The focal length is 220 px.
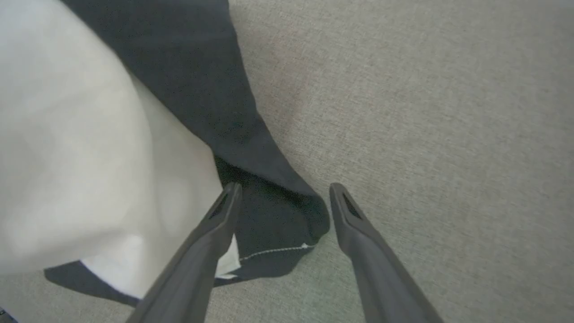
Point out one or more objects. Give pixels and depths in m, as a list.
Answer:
- black sleeve hem (268,242): 0.142 m

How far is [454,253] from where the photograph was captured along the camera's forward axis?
5.55 inches

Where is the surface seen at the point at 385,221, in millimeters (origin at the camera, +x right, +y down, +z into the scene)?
(66, 41, 146)

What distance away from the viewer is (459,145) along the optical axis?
0.156m

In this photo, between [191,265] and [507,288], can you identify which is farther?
[507,288]

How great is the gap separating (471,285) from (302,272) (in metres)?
0.109

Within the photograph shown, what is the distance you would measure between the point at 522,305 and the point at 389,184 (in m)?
0.116

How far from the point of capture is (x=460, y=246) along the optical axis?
142 millimetres

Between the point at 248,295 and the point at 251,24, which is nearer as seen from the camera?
the point at 248,295

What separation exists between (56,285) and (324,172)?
22.6 cm

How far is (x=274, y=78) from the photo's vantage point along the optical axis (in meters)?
0.173

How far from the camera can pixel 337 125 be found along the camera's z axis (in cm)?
16.2

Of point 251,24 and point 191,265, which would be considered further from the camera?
point 251,24

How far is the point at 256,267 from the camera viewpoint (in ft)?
0.469

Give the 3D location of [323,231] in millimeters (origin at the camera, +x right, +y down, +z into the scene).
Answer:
(25, 46, 143)

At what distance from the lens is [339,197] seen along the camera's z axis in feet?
0.313

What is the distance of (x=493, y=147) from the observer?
15.6cm

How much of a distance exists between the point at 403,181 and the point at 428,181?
1.8 centimetres
